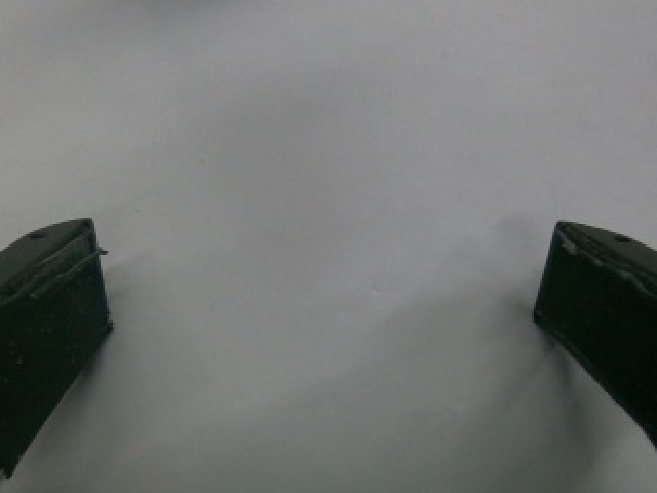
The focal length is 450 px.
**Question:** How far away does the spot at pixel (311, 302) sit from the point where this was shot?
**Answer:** roughly 3.9 inches

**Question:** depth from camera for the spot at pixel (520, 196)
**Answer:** roughly 4.5 inches

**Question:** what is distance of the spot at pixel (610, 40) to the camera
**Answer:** roughly 5.5 inches

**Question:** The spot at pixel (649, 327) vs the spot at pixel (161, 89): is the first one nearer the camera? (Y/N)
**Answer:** Y

